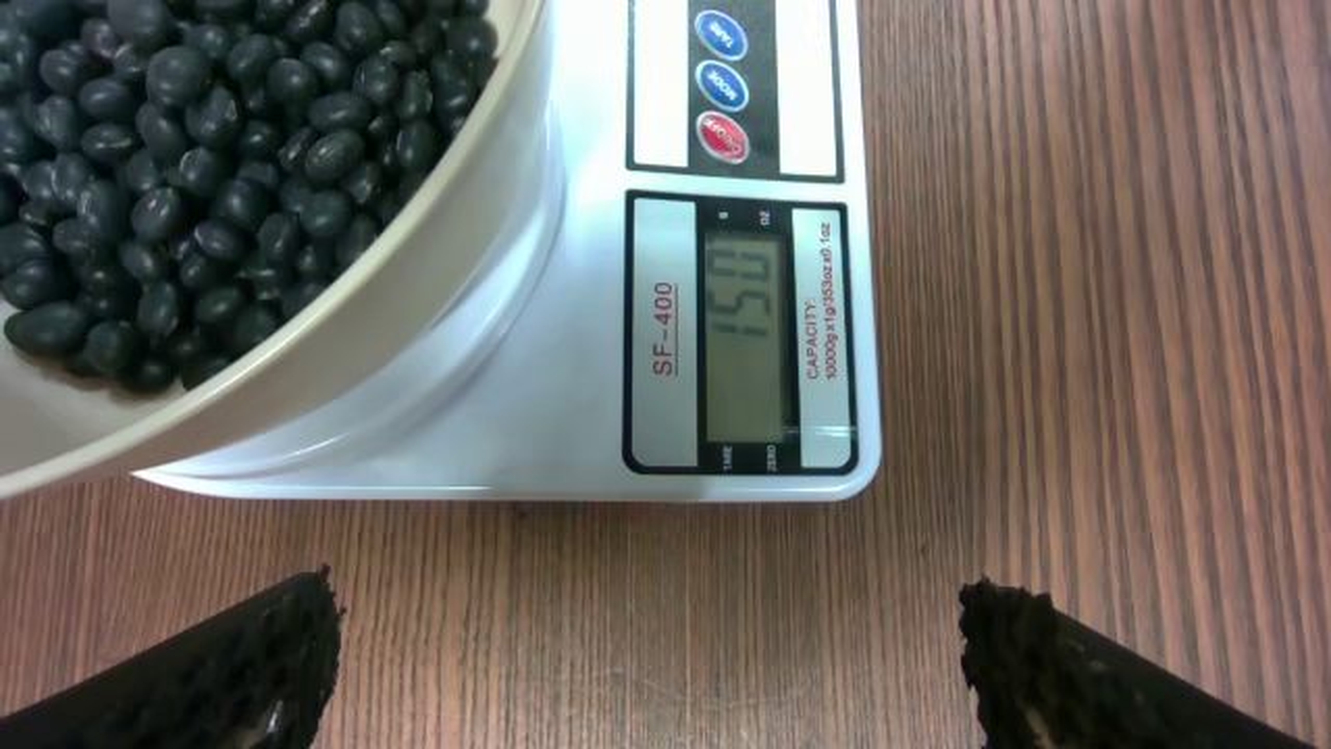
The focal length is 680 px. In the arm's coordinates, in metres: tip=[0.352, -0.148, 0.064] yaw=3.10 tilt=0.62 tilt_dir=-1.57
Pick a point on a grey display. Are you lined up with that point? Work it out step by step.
Grey display: pixel (741, 313)
Going straight down, the gripper lands at: (672, 558)
Offset right in the image ≈ 0.017 m
Offset up in the image ≈ 0.059 m
Image right, in the arm's axes = (cos(yaw), sin(yaw)) = (cos(3.10), sin(3.10)) = (-0.999, 0.042)
Image up, in the arm's axes = (-sin(yaw), cos(yaw)) = (-0.042, -0.999)
Move = offset right * image right + offset up * image up = 0.017 * (-0.999, 0.042) + 0.059 * (-0.042, -0.999) = (-0.019, -0.058) m
Target = tip + move = (0.352, -0.148) + (-0.019, -0.058) = (0.333, -0.206) m
Distance to move = sqrt((-0.019)^2 + (-0.058)^2) = 0.061 m
Lined up (within 0.02 m)? 0.061 >= 0.02, so no
